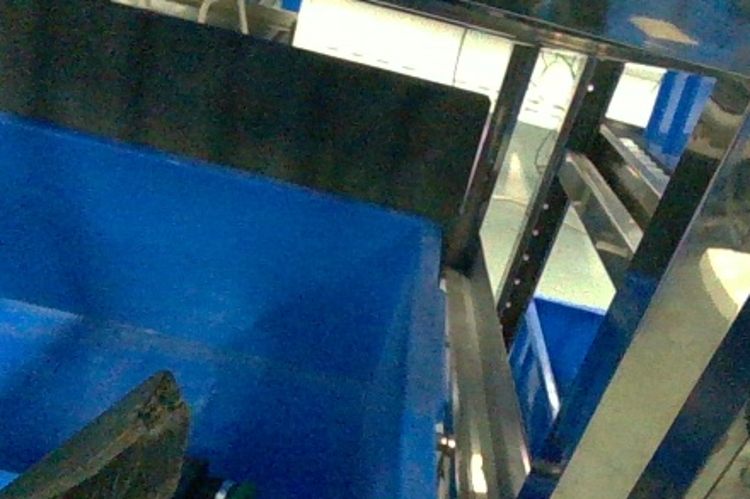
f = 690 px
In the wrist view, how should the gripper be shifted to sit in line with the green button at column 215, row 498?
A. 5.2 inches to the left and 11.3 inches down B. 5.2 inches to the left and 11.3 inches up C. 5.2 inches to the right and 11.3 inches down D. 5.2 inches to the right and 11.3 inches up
A.
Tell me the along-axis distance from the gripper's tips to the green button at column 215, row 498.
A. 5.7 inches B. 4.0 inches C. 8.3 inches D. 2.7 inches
C.
